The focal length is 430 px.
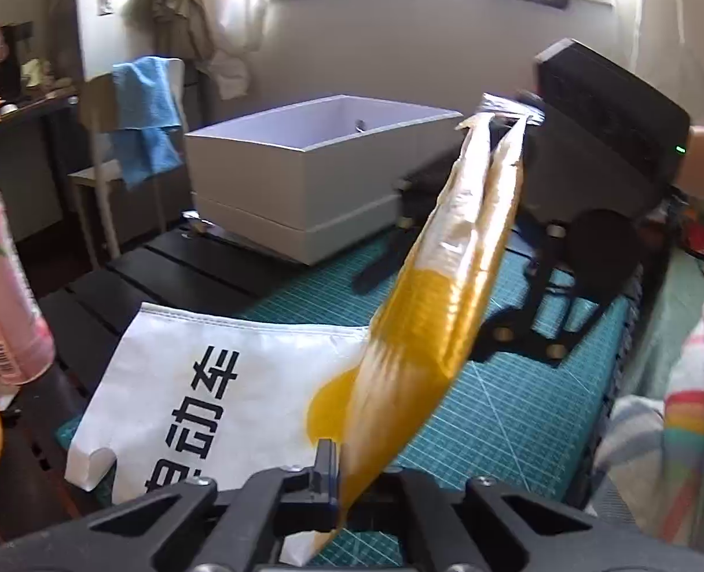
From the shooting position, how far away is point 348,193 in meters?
0.427

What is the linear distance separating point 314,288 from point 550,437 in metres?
0.249

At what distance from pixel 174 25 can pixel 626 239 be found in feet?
5.590

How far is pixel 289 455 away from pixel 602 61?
0.896ft

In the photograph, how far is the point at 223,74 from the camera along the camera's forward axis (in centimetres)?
143.0

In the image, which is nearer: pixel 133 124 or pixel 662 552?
pixel 662 552

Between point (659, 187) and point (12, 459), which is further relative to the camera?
point (12, 459)

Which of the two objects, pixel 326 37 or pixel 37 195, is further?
pixel 37 195

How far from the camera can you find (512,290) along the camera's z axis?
40.4 cm

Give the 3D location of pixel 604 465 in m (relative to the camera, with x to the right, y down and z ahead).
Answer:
(0.162, 0.107, 0.221)

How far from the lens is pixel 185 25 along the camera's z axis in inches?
52.05

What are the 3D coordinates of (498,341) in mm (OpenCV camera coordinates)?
(68, 25, 190)

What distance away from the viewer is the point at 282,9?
1.281 m

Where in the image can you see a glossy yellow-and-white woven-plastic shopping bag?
[435, 298]

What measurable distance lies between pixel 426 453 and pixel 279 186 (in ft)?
0.900

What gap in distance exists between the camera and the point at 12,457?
0.225 m

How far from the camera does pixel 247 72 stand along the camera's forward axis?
4.861 feet

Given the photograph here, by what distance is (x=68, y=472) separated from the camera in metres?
0.213
